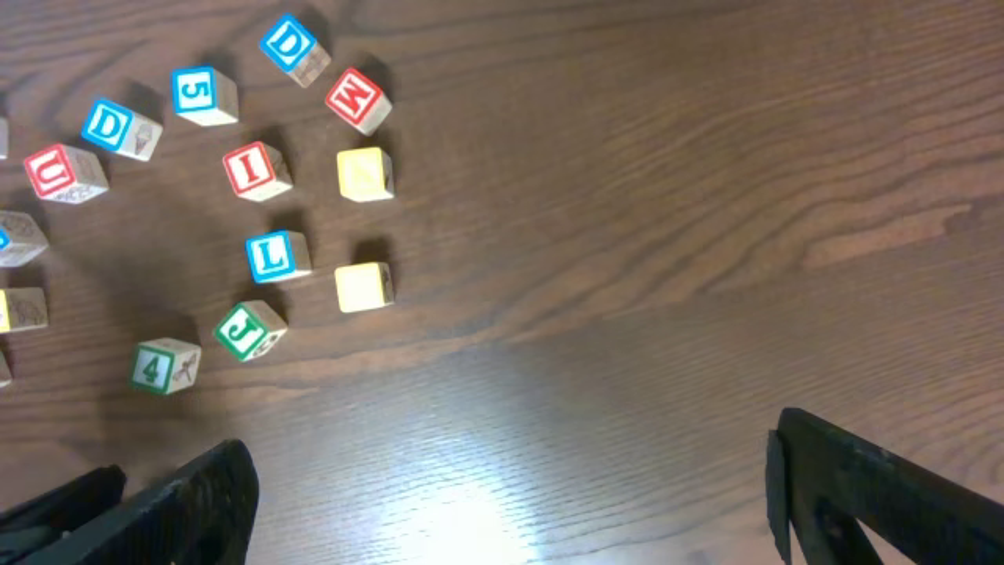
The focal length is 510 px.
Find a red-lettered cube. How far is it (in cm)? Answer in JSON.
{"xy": [256, 165], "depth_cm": 34.9}
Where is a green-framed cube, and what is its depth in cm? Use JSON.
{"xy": [253, 328], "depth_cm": 35.1}
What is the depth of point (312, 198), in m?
0.378
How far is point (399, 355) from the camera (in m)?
0.377
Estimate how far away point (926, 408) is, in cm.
36.4
